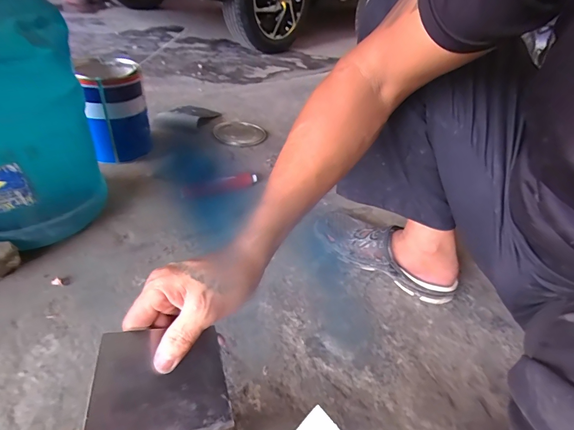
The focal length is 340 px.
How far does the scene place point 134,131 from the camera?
0.825m

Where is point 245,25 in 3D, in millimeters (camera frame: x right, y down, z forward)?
(-227, -1049, 1887)

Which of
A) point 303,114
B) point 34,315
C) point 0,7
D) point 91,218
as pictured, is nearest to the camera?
point 303,114

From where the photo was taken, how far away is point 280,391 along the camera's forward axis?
1.469 feet

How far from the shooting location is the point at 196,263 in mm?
301

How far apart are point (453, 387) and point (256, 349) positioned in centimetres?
28.1

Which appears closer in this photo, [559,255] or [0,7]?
[559,255]

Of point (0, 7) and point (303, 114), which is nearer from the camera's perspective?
point (303, 114)

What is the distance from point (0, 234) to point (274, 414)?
502 millimetres

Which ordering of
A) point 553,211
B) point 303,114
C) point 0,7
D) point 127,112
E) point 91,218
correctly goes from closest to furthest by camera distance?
point 553,211 → point 303,114 → point 0,7 → point 91,218 → point 127,112

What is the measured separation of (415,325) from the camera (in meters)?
0.544

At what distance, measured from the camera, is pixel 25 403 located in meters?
0.403

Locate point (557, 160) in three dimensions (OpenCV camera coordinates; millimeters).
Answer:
(187, -38, 236)

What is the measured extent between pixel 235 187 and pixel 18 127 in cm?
41.4

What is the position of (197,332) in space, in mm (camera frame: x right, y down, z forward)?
(-75, 99, 286)

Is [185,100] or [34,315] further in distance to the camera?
[185,100]

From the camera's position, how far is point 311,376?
0.469m

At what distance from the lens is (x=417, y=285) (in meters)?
0.585

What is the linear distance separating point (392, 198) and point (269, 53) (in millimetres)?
1742

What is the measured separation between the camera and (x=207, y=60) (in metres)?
1.752

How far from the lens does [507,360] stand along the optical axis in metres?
0.517

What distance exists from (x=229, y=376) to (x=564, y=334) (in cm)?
39.2

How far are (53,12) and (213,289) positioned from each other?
1.654 ft
